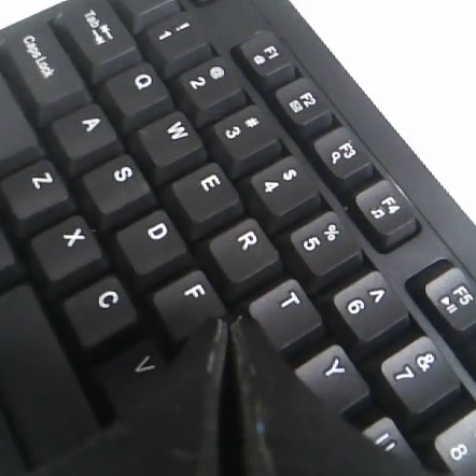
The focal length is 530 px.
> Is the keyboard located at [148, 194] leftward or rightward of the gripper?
left
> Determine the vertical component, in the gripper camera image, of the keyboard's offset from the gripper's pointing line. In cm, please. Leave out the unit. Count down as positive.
-3.5
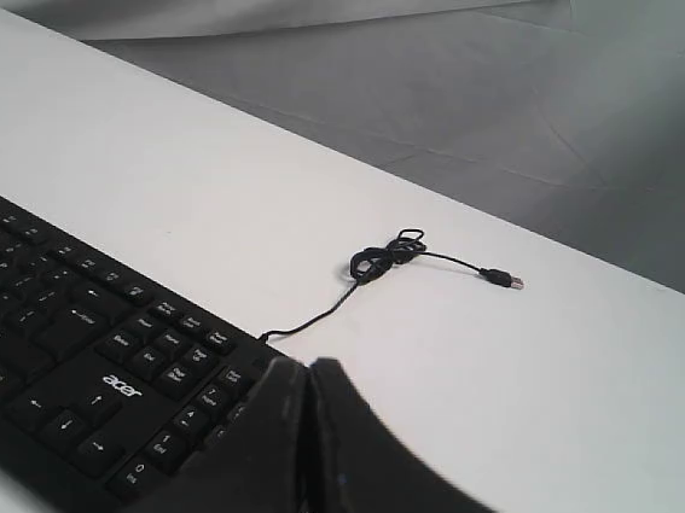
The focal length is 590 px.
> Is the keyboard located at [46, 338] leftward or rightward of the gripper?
left
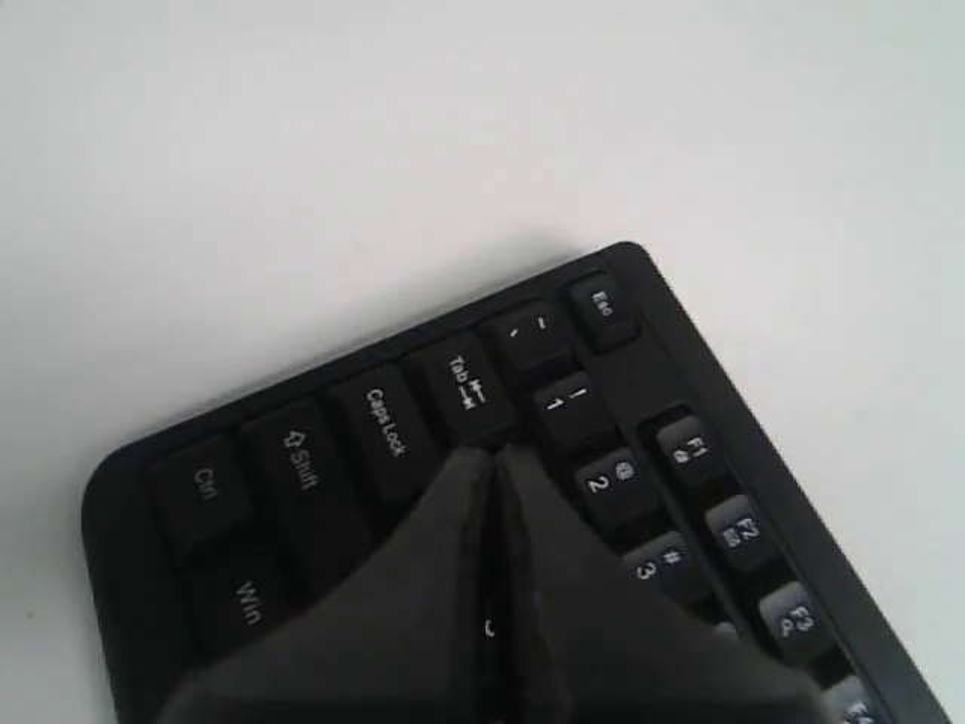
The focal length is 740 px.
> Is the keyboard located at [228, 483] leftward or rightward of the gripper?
left
